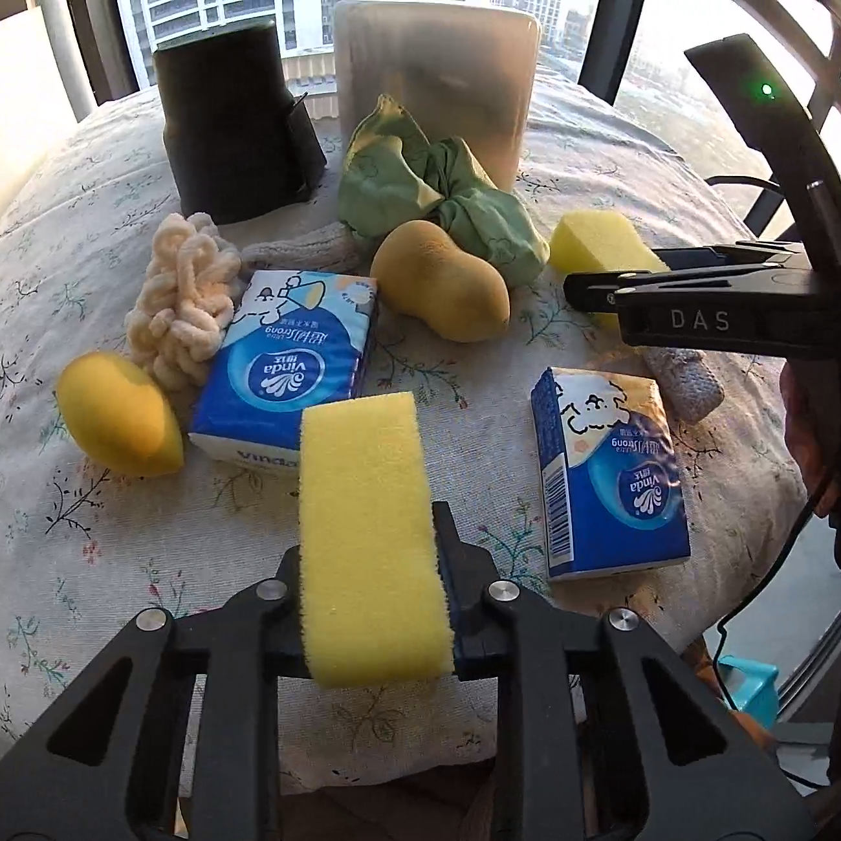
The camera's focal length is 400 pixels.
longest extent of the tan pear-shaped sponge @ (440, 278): 5.8 cm.
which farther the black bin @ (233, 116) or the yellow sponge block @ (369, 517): The black bin.
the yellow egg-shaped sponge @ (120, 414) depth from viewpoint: 11.1 cm.
